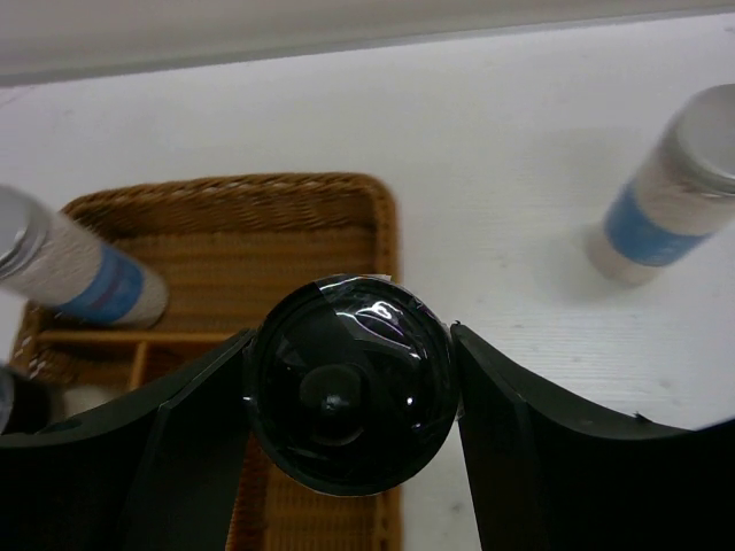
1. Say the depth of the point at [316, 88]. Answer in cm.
46.0 cm
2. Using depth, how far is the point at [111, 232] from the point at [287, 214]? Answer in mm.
168 mm
